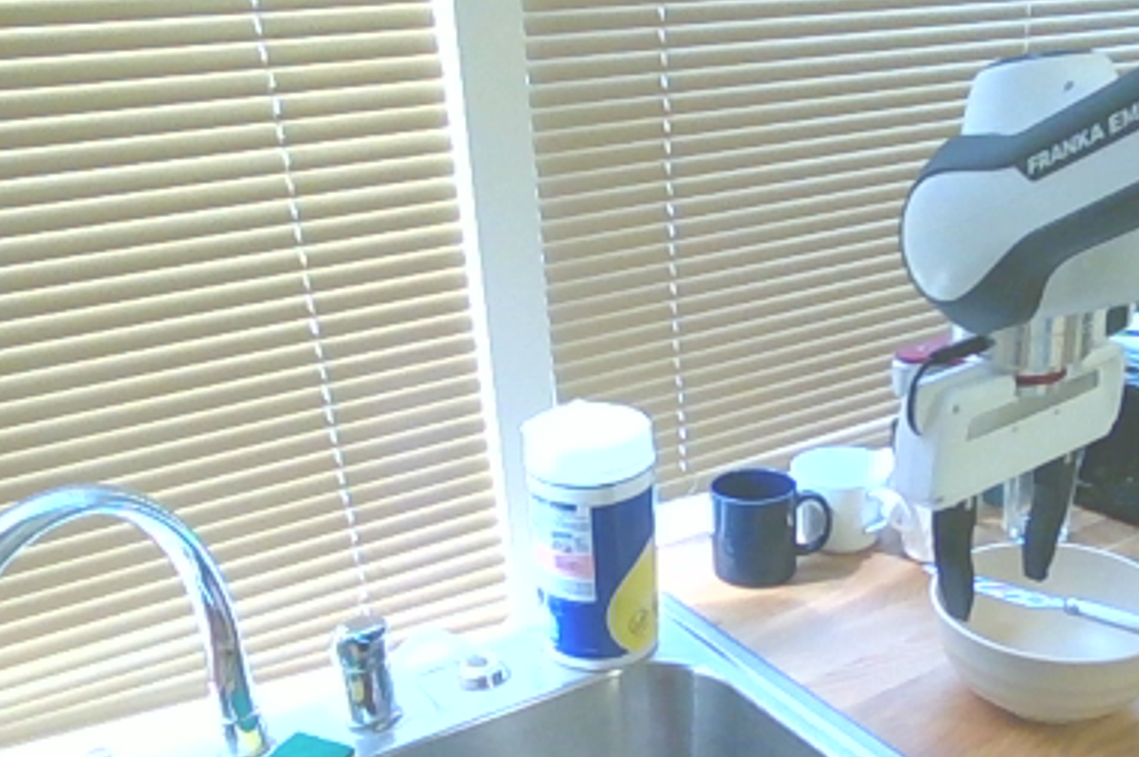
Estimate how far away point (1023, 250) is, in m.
0.555
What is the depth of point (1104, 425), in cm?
80.9
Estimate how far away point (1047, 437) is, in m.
0.773
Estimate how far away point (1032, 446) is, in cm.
76.5
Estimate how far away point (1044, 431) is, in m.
0.769
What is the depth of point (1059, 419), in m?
0.775
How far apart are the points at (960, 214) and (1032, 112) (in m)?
0.129
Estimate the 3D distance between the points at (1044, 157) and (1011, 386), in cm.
22.2
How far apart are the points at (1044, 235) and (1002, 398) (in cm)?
20.3
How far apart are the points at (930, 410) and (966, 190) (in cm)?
16.0
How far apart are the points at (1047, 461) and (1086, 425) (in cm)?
3.4
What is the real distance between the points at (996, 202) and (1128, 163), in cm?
7.3
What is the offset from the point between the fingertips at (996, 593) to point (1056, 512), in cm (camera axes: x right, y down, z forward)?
4.0, -5.6, -0.4
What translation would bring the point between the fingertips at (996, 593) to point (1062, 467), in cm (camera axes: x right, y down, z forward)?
4.0, -8.6, -1.6
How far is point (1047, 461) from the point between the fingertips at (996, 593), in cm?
9.7
